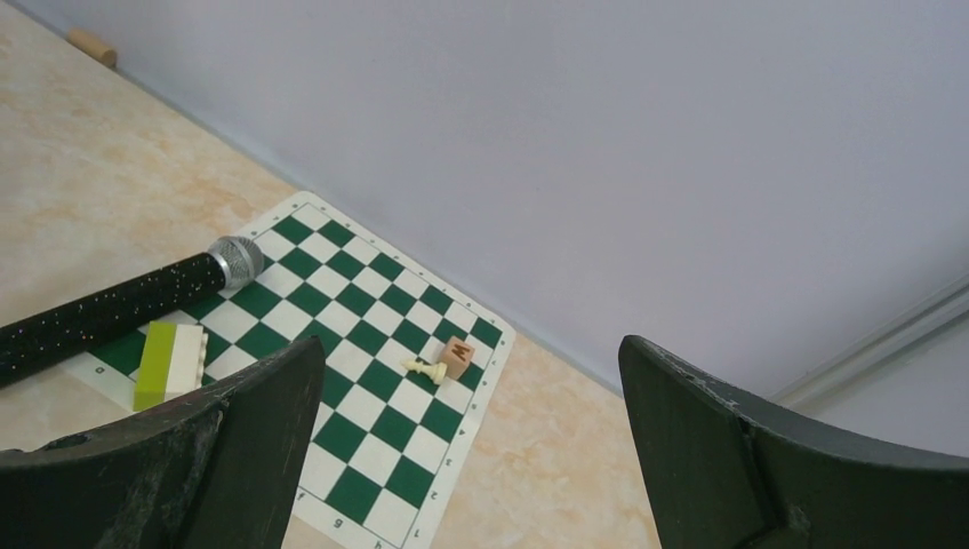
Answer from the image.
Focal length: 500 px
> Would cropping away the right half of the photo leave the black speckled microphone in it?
Yes.
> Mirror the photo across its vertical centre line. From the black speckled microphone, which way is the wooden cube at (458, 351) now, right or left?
Left.
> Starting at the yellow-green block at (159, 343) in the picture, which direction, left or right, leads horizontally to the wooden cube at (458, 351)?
Right.
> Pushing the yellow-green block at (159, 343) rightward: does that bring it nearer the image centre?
Yes.
